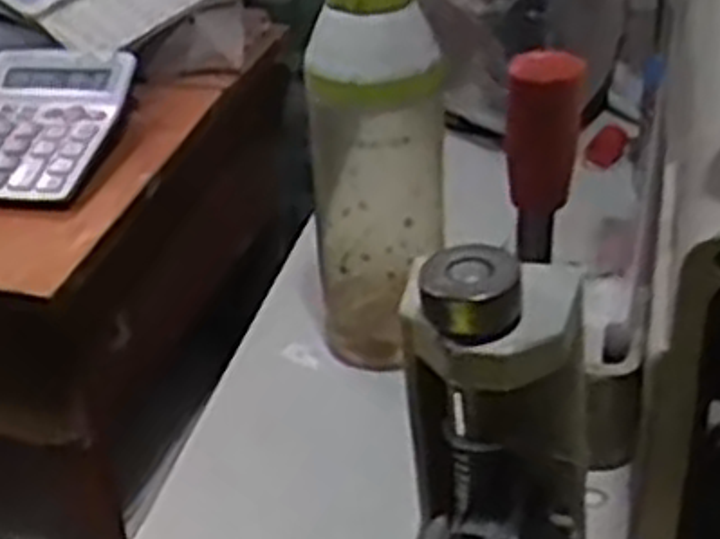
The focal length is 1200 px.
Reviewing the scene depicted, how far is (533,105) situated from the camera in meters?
0.297

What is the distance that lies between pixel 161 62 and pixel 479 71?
282 millimetres

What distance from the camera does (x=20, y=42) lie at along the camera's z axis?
3.396 feet

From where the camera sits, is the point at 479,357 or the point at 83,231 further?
the point at 83,231

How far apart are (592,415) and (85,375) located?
62.0 cm

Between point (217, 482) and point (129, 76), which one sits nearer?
point (217, 482)

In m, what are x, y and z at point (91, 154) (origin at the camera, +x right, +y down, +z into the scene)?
(-0.207, -0.089, 0.915)

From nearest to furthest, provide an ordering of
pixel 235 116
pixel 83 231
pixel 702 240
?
pixel 702 240 < pixel 83 231 < pixel 235 116

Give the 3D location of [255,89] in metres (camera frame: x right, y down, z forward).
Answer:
(-0.109, -0.188, 1.244)

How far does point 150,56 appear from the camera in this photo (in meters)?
1.043

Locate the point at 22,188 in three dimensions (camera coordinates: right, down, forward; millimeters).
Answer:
(-255, -61, 891)

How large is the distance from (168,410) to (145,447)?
60 millimetres

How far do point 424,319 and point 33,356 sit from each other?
2.082ft

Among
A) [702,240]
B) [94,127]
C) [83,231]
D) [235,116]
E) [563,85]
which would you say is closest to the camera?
[702,240]

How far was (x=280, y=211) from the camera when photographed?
1.306 metres

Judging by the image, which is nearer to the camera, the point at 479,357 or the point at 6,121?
the point at 479,357

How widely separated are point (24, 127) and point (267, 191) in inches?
15.18

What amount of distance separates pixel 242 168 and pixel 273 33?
0.173 m

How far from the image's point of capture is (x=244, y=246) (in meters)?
1.347

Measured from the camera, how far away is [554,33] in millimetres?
928

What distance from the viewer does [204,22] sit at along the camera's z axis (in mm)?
1060

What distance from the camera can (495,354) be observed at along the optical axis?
0.902ft

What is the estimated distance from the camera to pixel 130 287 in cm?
140.0
